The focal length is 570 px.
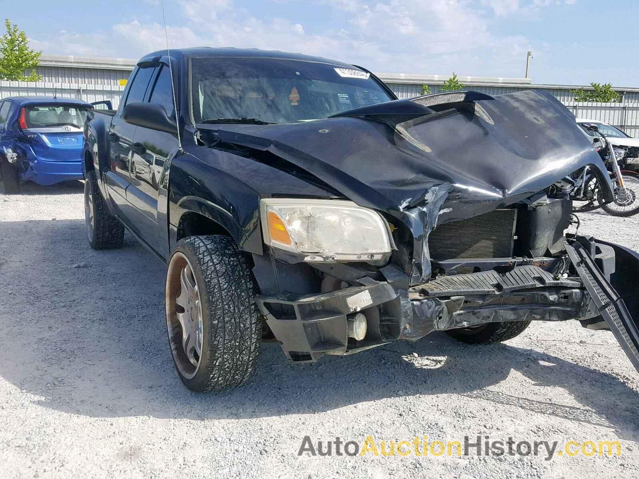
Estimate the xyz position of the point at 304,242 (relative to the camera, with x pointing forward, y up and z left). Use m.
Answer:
(2.24, -0.01, 0.06)

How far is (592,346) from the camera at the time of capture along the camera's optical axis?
12.1 ft

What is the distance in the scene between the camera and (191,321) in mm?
2922

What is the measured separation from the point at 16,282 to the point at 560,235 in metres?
4.23

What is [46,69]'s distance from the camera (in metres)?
24.6

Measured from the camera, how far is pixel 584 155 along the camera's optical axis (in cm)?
274

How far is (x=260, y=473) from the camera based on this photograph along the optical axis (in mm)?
2244

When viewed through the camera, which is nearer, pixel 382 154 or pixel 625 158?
pixel 382 154

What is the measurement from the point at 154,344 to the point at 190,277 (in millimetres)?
874

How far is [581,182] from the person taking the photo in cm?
286

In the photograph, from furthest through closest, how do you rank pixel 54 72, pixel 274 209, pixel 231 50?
pixel 54 72 > pixel 231 50 > pixel 274 209

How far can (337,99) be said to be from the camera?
3.82 metres

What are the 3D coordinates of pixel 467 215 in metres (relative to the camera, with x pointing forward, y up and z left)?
(2.50, 0.11, -0.64)

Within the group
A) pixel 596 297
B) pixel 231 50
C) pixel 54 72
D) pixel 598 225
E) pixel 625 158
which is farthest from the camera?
pixel 54 72

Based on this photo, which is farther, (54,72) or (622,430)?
(54,72)

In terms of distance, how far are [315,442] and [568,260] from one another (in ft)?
4.86

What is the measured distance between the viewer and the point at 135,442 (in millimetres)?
2441

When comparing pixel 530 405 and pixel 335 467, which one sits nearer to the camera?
pixel 335 467

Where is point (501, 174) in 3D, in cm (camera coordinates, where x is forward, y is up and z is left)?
(255, 29, -81)

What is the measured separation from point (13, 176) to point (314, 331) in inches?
355

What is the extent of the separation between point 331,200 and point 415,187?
359 mm

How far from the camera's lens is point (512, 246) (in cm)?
279

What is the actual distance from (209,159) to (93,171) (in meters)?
3.31
